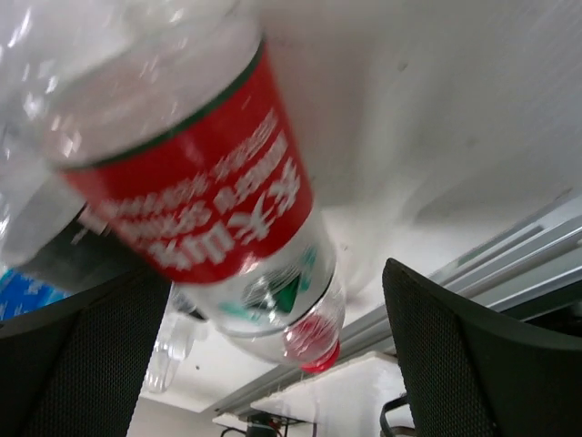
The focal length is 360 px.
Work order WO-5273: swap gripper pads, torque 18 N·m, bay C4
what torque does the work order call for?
18 N·m
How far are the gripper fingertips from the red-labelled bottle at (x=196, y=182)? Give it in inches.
2.8
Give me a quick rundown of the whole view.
A clear plastic bottle with a red label lies at an angle between two dark gripper fingers, over a pale surface. More clear plastic items and something blue are bunched up on the left. Metallic rails run along the lower right, with some dark cable-like bits near the bottom.
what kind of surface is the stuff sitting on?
It's a smooth, pale, slightly shiny surface with metal-looking rails along one side.
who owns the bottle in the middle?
Can't tell from the photo.
